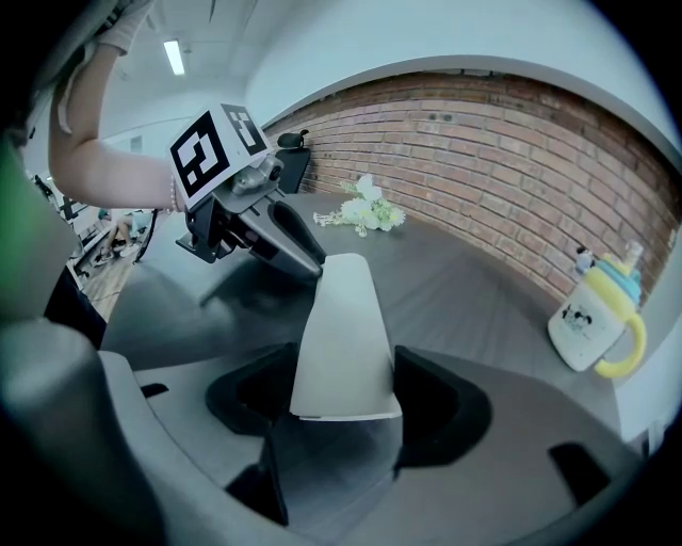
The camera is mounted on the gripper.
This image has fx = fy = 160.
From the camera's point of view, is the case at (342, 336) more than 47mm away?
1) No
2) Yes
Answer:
2
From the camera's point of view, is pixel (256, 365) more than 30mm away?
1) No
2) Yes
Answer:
2
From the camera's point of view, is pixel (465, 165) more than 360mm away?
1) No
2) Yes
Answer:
2
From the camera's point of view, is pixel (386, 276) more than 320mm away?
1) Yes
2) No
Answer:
2
